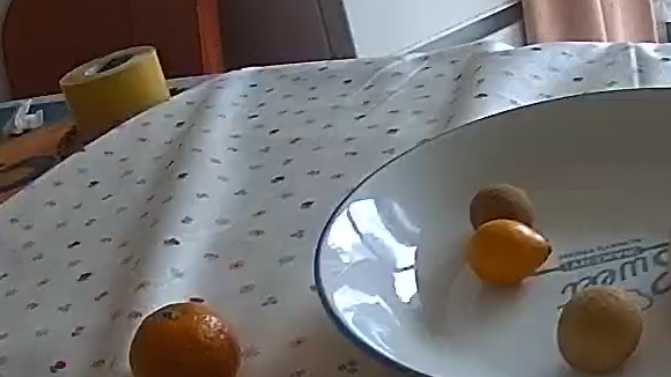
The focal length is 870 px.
Prompt: To check whether a tray fits between them, you run a ruler from the yellowish round fruit located at (602, 325) toward the yellow tape roll. Which way in the picture does it point, left or right?
Response: left

Prompt: Would the yellowish round fruit located at (602, 325) mostly fit inside a crop of the image's right half?
Response: yes

Prompt: Suppose you stand behind the camera facing the same way. Which shoulder, left or right, is the yellow tape roll closer to?
Response: left

